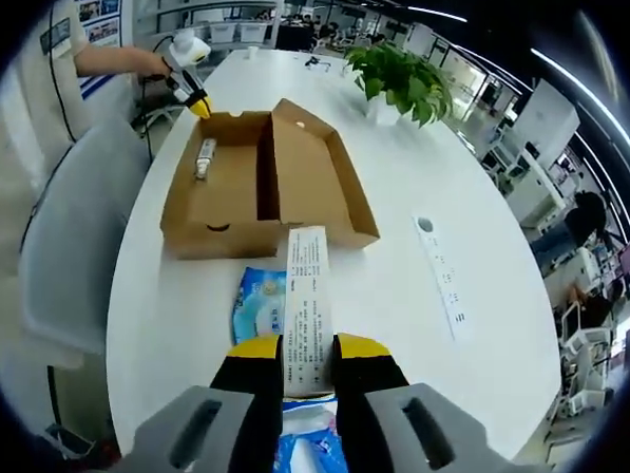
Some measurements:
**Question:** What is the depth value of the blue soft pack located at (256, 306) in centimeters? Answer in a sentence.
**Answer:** The distance between the lens and the blue soft pack located at (256, 306) is 24.9 cm.

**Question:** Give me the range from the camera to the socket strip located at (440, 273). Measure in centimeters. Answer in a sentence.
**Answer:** The socket strip located at (440, 273) is at a depth of 38.0 cm.

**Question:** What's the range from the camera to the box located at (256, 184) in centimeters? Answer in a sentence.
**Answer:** From the viewpoint of this photo, the box located at (256, 184) is 40.1 cm away.

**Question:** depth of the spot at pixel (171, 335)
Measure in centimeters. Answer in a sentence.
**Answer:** The estimated depth of the spot at pixel (171, 335) from the camera is 23.0 cm.

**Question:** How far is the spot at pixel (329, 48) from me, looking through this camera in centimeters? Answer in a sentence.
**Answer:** The estimated depth of the spot at pixel (329, 48) from the camera is 426.6 cm.

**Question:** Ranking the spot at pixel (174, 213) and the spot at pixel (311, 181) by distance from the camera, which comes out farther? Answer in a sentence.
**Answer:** In terms of distance to the camera, between the spot at pixel (174, 213) and the spot at pixel (311, 181) the larger belongs to the spot at pixel (311, 181).

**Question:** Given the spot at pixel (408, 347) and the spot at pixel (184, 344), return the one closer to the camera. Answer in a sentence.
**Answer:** Of the two, the spot at pixel (408, 347) and the spot at pixel (184, 344), the one nearest the camera is the spot at pixel (184, 344).

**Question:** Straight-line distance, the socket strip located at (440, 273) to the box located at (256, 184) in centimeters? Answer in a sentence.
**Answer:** The segment joining the socket strip located at (440, 273) and the box located at (256, 184) has a length of 39.4 cm.

